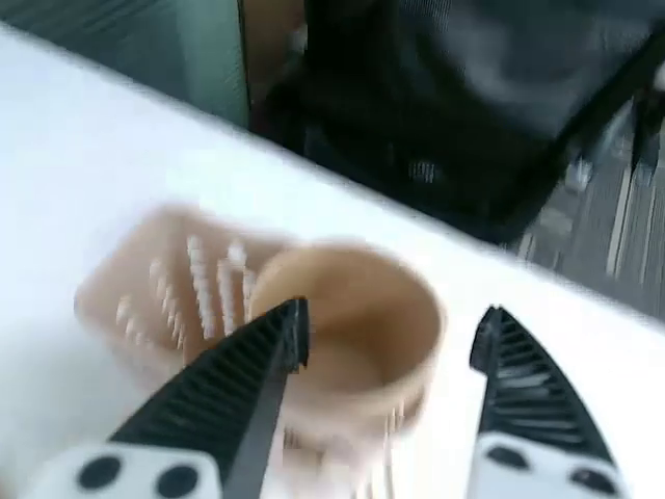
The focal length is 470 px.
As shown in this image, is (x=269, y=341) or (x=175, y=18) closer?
(x=269, y=341)

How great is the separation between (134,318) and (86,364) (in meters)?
0.138

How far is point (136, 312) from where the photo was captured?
0.748 ft

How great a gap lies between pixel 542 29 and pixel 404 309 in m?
0.432

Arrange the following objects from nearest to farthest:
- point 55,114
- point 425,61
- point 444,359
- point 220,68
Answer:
1. point 444,359
2. point 55,114
3. point 425,61
4. point 220,68

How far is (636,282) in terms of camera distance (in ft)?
4.109

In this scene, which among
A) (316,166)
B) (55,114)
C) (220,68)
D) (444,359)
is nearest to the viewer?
(444,359)

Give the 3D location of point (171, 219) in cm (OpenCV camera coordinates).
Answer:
(-8.1, -1.4, 22.4)

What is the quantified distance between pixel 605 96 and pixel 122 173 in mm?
501

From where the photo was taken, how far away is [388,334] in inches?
8.43

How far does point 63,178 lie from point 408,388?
379 mm

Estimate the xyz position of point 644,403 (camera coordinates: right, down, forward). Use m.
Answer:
(0.230, 0.117, 0.358)

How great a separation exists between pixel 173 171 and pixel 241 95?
0.747 metres

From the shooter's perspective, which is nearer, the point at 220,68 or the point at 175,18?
the point at 175,18

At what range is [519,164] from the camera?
0.645 meters

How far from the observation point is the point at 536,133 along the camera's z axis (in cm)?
59.6

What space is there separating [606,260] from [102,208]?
1273mm

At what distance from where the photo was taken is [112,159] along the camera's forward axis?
43.3 centimetres

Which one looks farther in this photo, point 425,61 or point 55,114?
point 425,61

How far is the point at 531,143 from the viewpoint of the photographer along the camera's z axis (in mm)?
611

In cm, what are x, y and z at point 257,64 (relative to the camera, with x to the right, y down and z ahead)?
(-19.6, -42.4, 107.9)

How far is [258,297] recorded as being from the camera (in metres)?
0.181

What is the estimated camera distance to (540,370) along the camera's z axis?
0.331 ft
